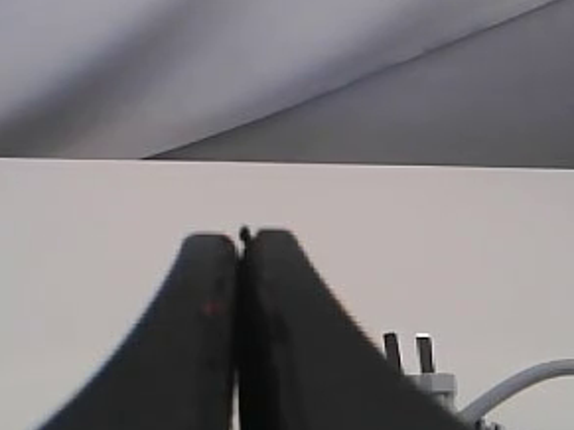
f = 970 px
In camera coordinates, the point at (135, 54) has a depth of 93.2 cm.
From where the picture was taken, the point at (417, 427) is about 7.7 cm away.
A string stretched from the point at (296, 85) to the point at (338, 113) would measure 5.8 cm.
distance from the point at (557, 241) to the point at (212, 60) is roughly 42.0 cm
